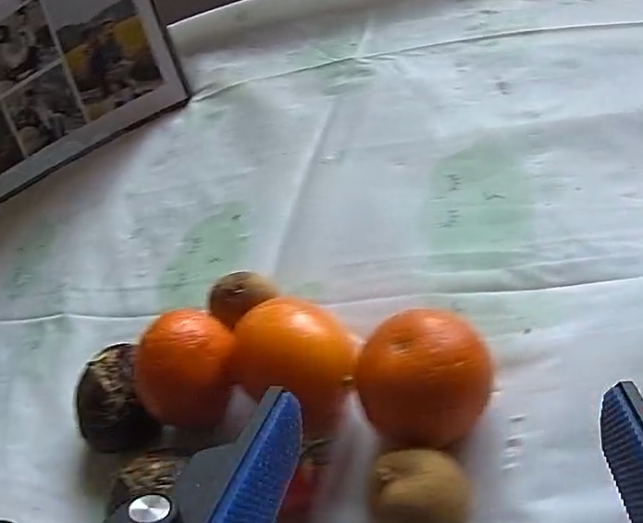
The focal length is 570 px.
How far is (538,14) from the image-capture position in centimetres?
30.9

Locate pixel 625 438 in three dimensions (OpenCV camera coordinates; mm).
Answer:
(54, 34, 90)

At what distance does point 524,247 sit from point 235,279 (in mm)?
106

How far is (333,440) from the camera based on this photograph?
17.3 centimetres

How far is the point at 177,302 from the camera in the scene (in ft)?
0.815

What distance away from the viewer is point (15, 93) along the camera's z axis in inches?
15.36

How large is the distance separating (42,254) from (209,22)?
239 millimetres

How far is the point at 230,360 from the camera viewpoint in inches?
7.13

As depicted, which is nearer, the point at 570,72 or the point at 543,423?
the point at 543,423

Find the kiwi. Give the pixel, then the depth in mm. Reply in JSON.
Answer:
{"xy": [420, 493], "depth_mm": 129}

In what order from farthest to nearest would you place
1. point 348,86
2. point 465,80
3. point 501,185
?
1. point 348,86
2. point 465,80
3. point 501,185

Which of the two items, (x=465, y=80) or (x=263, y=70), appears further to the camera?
(x=263, y=70)

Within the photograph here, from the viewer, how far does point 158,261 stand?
0.275 metres

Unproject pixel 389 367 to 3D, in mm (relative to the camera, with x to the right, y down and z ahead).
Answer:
(17, 28, 148)

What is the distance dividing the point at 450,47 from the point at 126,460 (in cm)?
27.4

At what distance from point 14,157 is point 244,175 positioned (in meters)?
0.247

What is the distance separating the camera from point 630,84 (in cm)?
23.6

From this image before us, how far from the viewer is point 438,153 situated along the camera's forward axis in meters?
0.250
